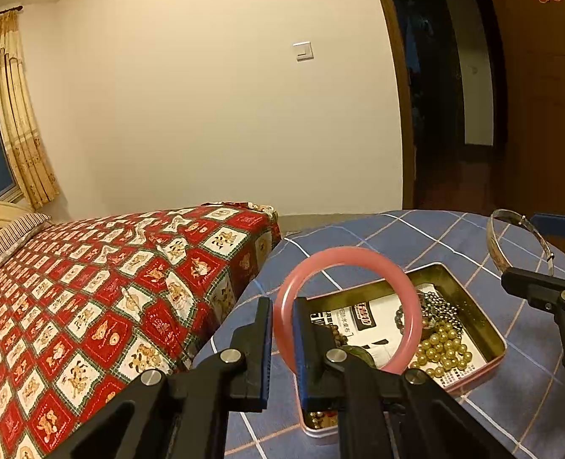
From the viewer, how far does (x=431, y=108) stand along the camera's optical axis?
2352 mm

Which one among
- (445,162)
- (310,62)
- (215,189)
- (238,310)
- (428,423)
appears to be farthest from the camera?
(445,162)

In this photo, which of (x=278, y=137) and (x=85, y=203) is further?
(x=85, y=203)

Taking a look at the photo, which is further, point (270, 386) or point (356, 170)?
point (356, 170)

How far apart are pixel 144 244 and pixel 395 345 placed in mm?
567

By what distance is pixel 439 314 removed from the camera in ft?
0.770

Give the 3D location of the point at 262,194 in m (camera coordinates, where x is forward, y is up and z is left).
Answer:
(1.604, 0.220, 0.127)

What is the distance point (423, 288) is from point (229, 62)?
1423 millimetres

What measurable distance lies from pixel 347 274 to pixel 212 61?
140.9 centimetres

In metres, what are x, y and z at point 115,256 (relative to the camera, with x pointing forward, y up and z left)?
(0.556, -0.064, 0.422)

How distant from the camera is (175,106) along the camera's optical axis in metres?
1.400

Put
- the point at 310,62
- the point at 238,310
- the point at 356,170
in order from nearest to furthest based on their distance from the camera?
1. the point at 238,310
2. the point at 310,62
3. the point at 356,170

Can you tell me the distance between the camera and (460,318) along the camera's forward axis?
0.234 meters

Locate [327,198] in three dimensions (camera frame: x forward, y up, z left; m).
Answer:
(1.510, 0.182, -0.265)

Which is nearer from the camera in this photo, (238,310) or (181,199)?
(238,310)

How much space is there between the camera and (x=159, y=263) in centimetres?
46.5

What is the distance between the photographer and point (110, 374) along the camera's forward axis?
0.258 meters

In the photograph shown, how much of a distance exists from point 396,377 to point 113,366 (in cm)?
37.3

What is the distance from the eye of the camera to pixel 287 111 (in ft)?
4.214

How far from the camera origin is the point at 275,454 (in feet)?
0.534

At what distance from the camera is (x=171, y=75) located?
1289 millimetres

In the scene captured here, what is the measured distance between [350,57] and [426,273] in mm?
1194

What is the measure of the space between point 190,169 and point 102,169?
99.7cm
